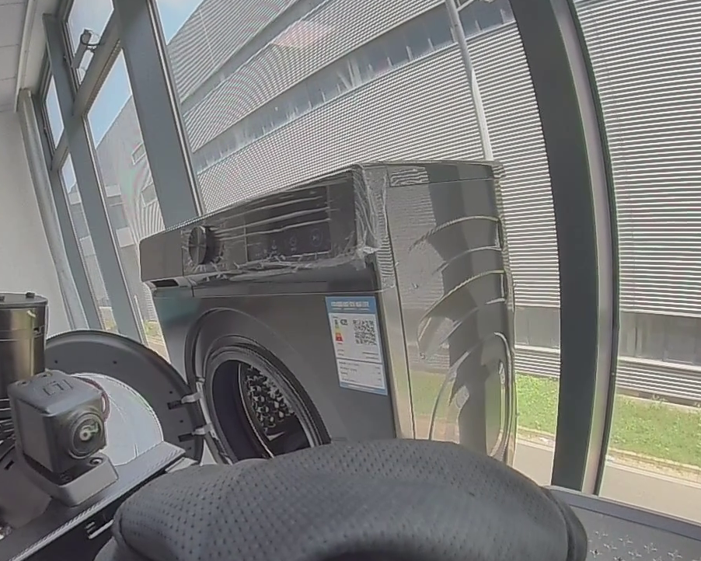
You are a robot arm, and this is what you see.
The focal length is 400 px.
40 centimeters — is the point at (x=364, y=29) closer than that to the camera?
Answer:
No.
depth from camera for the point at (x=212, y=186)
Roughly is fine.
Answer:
That's 164 centimeters.
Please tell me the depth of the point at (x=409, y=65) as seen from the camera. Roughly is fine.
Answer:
It's 94 centimeters away.
